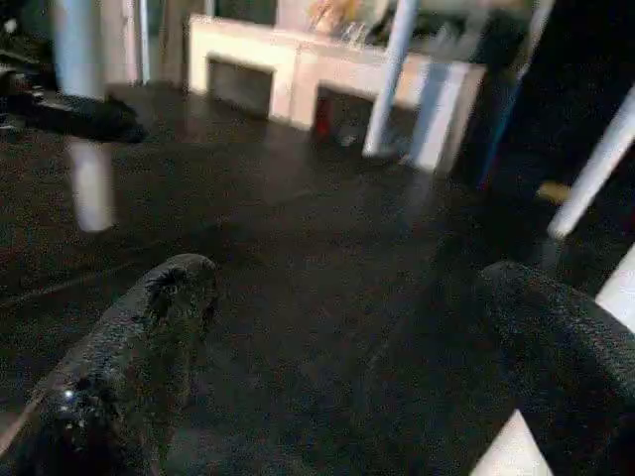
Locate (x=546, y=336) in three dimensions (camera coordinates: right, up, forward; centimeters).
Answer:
(4.2, -1.7, 7.1)

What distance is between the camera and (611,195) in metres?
0.608

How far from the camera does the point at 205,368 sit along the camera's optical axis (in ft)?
0.732

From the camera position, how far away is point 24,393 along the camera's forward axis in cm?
19.4

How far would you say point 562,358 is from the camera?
2.68 inches

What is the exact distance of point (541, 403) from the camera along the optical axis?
7.3cm

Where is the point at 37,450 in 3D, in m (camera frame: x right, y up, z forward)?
(-0.036, -0.027, 0.050)

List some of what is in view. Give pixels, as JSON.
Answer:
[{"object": "leg", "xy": [516, 451]}]

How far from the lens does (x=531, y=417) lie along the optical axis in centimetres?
7.5

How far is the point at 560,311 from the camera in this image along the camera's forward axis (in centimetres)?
7.0

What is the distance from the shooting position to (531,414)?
7.5 cm

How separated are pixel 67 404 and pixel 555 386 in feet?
0.256

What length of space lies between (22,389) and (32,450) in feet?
0.618
